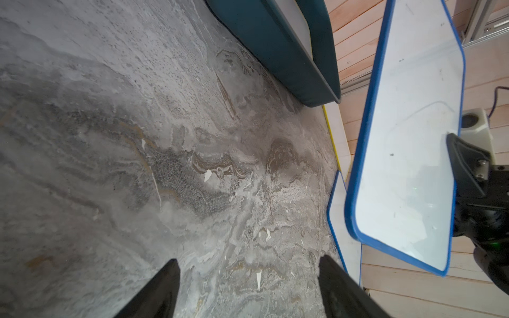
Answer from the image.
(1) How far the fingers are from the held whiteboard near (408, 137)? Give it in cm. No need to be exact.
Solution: I'd put it at 17 centimeters.
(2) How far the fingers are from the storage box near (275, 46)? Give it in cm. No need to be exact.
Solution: I'd put it at 25 centimeters.
